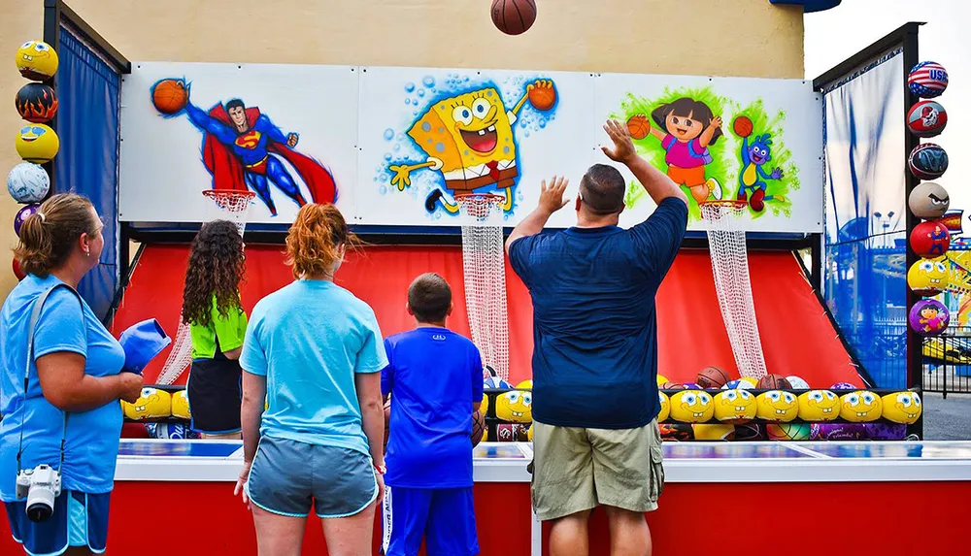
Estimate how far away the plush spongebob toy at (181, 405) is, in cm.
504.7
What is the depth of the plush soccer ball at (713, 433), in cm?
535.2
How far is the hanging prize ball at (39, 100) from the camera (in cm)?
519.1
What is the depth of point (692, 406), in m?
5.156
